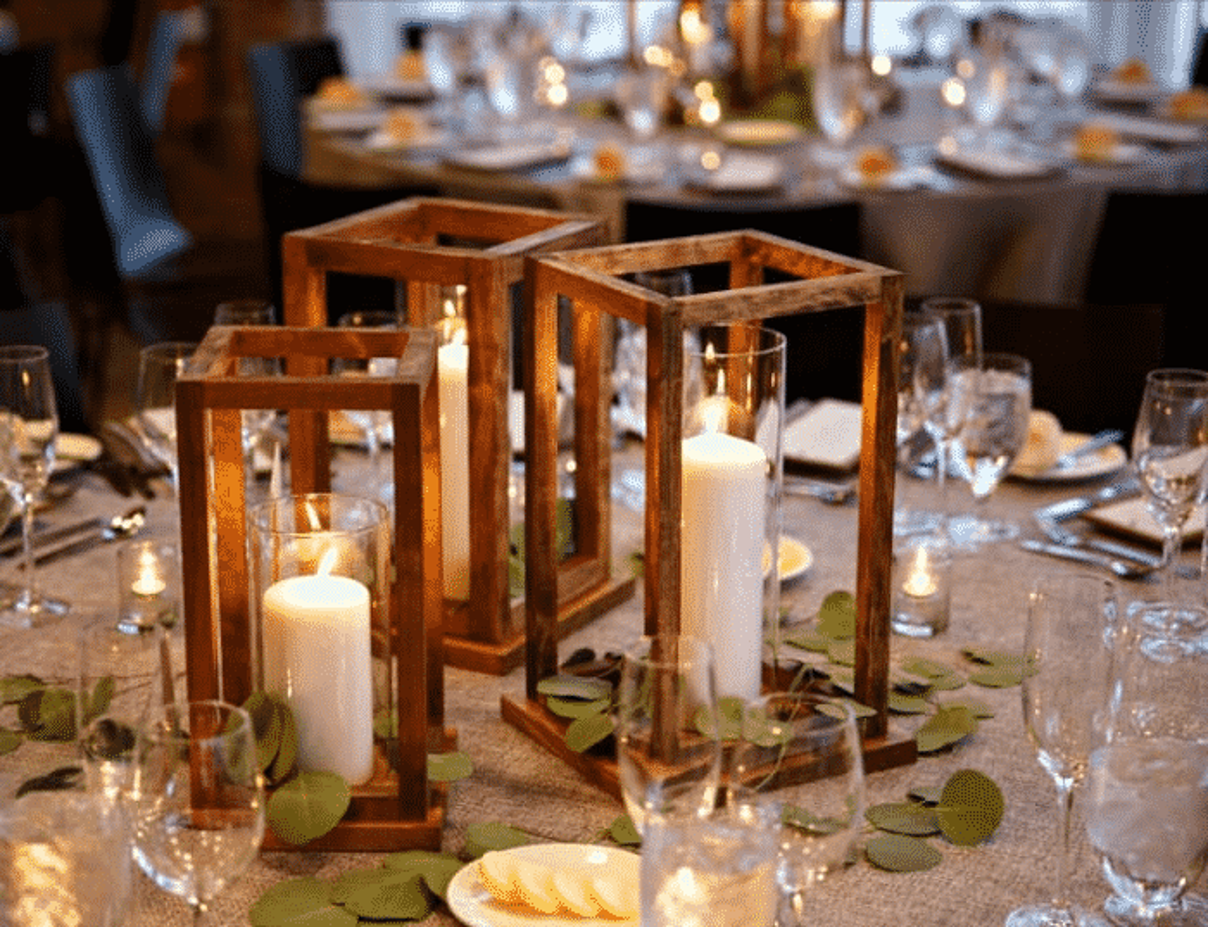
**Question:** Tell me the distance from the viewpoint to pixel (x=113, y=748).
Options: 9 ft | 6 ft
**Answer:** 6 ft

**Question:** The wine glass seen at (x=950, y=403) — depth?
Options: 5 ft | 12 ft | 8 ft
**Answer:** 8 ft

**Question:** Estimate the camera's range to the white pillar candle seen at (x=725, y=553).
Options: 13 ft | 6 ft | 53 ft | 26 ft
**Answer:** 6 ft

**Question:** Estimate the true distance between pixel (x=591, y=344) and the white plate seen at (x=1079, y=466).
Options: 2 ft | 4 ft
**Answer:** 2 ft

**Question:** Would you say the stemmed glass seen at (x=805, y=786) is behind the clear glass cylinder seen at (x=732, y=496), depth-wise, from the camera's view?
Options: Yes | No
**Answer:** No

